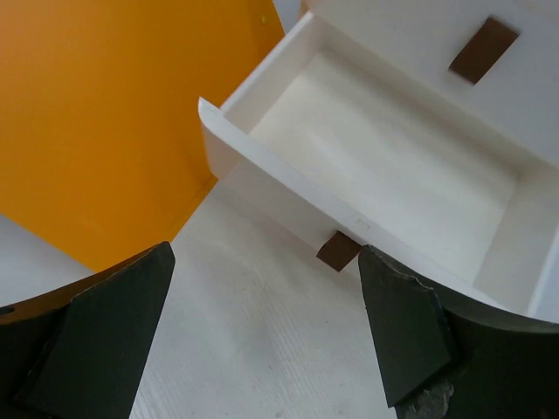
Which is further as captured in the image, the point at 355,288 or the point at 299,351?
the point at 355,288

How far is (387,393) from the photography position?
0.113m

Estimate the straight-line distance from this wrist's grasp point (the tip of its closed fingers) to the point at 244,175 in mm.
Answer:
101

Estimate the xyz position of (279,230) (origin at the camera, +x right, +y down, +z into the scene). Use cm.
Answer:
(0.0, 1.6, 35.4)

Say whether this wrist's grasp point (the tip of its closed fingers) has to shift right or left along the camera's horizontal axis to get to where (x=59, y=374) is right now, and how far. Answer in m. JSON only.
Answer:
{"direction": "left", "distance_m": 0.042}

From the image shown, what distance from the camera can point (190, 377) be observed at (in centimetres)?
29.6

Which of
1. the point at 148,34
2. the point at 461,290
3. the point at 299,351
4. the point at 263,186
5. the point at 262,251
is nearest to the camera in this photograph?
the point at 461,290

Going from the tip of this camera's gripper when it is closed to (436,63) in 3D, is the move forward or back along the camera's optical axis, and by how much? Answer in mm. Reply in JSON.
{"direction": "forward", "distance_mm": 75}

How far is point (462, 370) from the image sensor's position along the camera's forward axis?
6.8 cm

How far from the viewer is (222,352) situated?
307 mm

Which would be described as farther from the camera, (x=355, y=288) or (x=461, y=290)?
(x=355, y=288)

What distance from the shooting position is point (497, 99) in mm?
222

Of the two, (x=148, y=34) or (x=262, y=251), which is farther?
(x=262, y=251)

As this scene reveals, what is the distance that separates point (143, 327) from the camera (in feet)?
0.391

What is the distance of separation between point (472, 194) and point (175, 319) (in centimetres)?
28.8

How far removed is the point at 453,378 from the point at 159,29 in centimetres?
31.4

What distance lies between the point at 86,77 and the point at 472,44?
0.265 meters

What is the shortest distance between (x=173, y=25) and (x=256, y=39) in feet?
0.315

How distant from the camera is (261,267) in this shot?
1.110ft

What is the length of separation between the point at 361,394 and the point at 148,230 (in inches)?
9.75

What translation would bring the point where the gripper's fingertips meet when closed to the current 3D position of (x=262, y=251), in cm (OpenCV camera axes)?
(-1.1, 2.1, 19.4)

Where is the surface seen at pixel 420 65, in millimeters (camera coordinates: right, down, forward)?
(97, -102, 233)

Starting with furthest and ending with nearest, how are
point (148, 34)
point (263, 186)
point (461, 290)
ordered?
point (148, 34) → point (263, 186) → point (461, 290)

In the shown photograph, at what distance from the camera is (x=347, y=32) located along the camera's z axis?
25.1 centimetres

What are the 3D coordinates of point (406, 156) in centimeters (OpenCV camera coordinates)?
(11.2, -5.1, 30.2)

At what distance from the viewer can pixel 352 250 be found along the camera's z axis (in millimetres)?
220

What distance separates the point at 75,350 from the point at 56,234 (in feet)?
0.745
